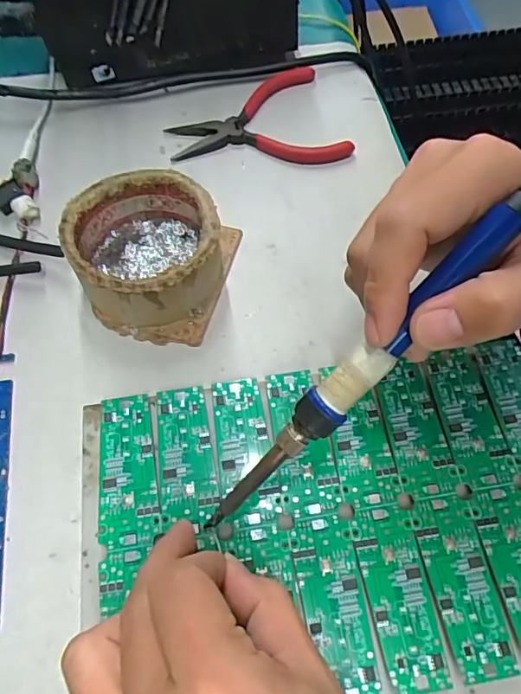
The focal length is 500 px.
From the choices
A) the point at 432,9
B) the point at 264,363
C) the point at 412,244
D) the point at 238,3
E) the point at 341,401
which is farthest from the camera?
the point at 432,9

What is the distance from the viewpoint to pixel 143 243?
1.008 ft

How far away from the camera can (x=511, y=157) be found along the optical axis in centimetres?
17.8

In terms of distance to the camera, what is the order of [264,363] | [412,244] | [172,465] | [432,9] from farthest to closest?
1. [432,9]
2. [264,363]
3. [172,465]
4. [412,244]

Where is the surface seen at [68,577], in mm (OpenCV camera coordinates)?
(-89, 107, 232)

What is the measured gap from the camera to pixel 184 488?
0.792 feet

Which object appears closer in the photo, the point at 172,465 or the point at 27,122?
the point at 172,465

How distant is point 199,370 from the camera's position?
27.9 centimetres

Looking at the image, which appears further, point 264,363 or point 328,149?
point 328,149

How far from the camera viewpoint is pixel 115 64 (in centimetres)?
36.1

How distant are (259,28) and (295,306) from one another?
21.2 cm

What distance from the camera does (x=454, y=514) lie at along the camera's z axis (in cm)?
23.5

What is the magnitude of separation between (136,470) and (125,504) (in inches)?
0.67

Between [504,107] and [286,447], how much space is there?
688 mm

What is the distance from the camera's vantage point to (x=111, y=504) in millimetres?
238

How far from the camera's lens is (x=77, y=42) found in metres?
0.346

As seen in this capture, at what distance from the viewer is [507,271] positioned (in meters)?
0.178

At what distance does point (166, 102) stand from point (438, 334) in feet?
0.975

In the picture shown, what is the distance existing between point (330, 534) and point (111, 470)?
0.362 feet

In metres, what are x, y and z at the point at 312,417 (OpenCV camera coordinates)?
(0.021, 0.029, 0.204)

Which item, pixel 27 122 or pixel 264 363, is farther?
pixel 27 122

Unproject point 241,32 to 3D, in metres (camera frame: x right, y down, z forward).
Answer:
(-0.013, -0.225, 0.357)

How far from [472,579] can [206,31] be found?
1.230ft
